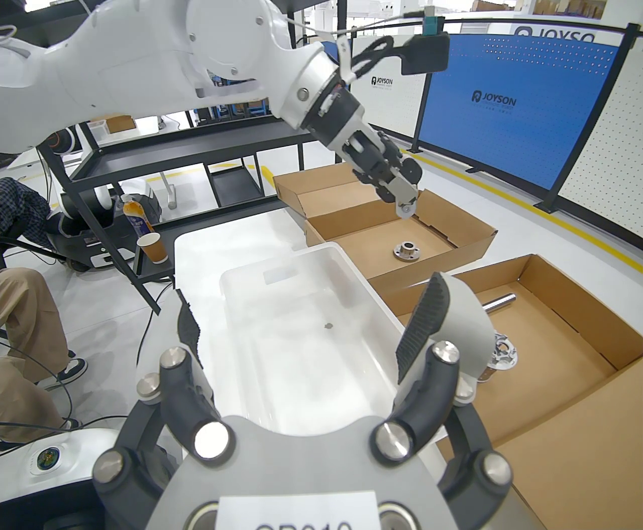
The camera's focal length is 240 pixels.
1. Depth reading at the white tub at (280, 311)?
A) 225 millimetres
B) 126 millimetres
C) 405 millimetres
C)
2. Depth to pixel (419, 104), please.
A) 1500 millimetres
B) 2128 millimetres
B)
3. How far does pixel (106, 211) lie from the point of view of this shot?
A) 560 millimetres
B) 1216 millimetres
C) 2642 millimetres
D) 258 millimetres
B)
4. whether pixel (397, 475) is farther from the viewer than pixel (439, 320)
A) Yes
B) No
B)
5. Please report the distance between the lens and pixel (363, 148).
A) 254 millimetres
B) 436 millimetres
A)
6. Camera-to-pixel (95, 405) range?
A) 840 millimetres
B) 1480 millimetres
A)
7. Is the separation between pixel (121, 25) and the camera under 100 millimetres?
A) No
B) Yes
A)
